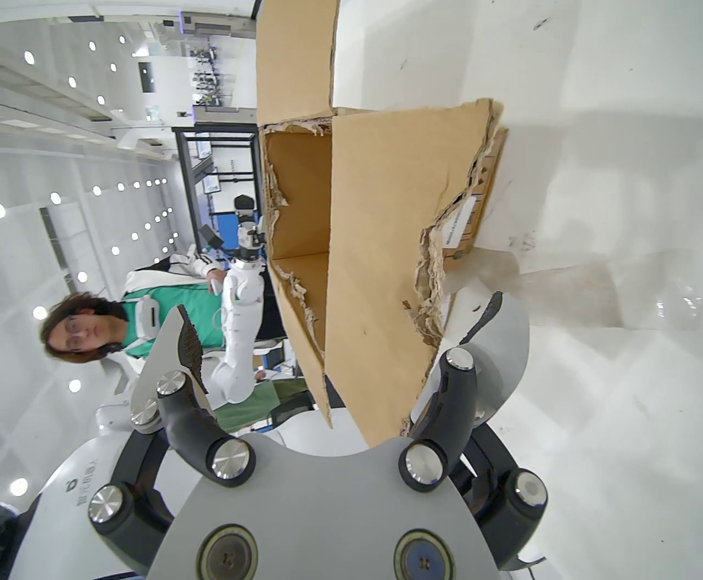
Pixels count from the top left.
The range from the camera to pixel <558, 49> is 0.17 m.
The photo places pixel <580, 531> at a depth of 0.20 m.
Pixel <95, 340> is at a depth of 0.94 m.
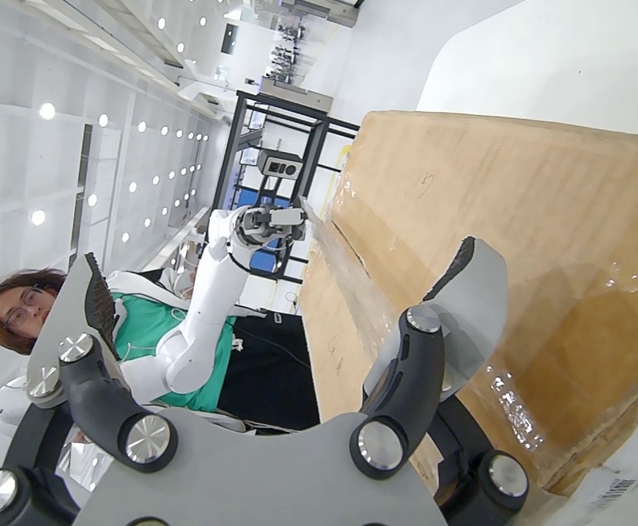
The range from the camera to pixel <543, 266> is 0.12 m.
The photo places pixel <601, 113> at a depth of 0.26 m.
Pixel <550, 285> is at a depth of 0.12 m.
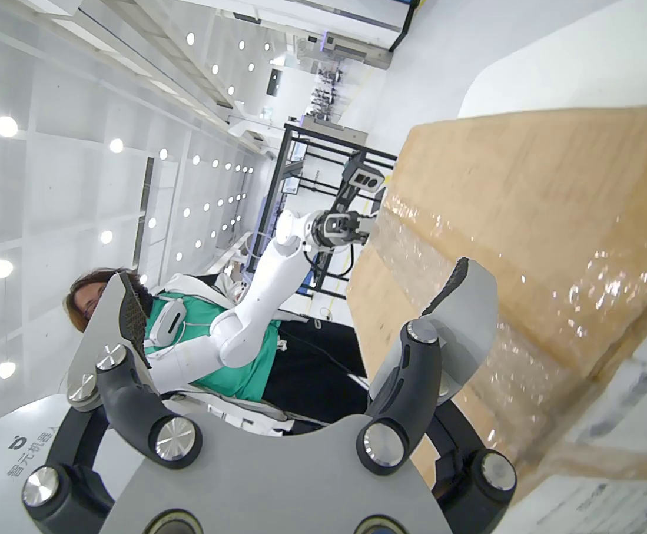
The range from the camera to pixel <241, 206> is 6.37 m.
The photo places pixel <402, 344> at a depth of 0.08 m.
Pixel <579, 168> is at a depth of 0.13 m.
